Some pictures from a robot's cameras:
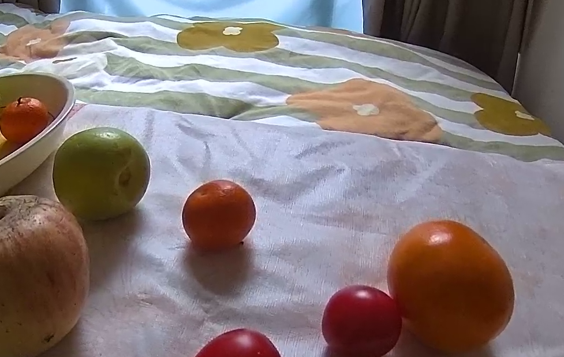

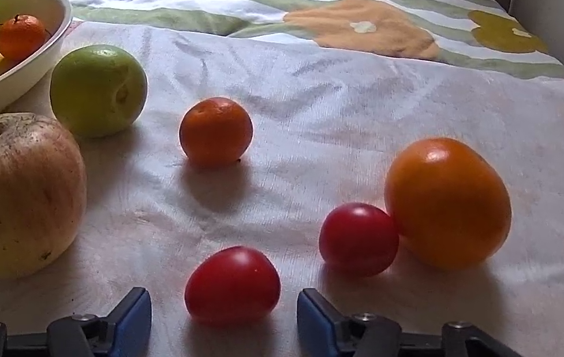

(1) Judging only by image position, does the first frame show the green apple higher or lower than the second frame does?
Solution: lower
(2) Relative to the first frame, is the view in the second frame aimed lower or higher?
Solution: lower
